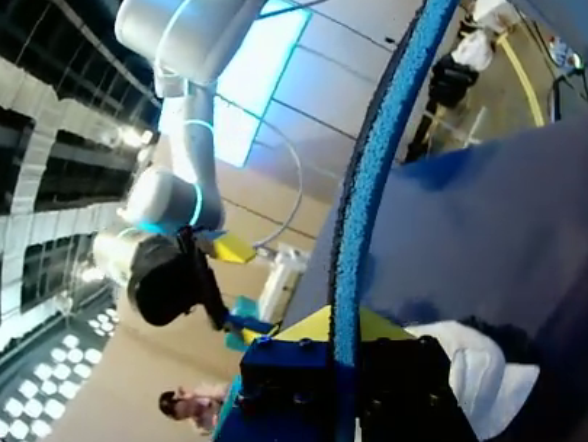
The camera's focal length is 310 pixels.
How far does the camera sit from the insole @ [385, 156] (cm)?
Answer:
6.6 cm.
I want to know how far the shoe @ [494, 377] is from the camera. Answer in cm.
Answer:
That's 17.7 cm.
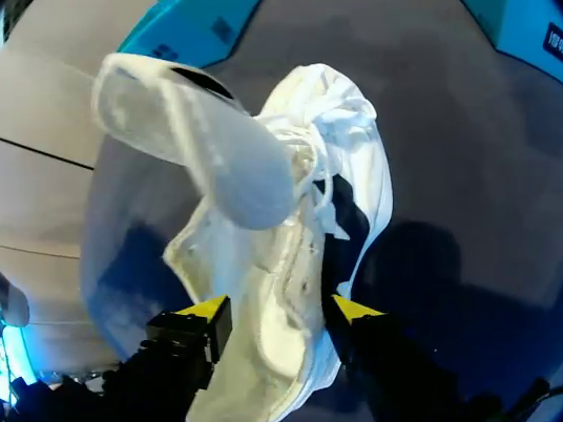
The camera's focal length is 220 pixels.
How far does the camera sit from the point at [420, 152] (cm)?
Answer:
15.9 cm.
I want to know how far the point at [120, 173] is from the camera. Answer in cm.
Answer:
That's 40.5 cm.
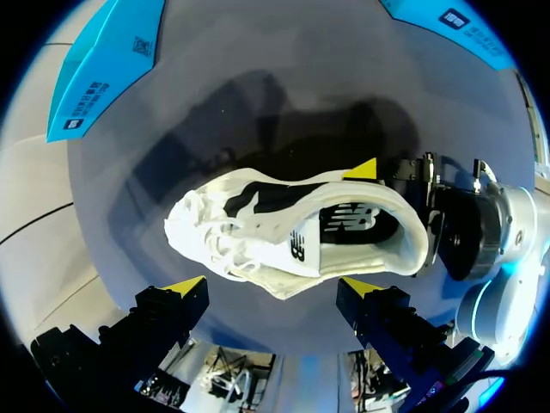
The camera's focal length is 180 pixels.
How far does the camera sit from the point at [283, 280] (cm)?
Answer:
13.6 cm.
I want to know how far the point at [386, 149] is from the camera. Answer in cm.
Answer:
That's 18.2 cm.
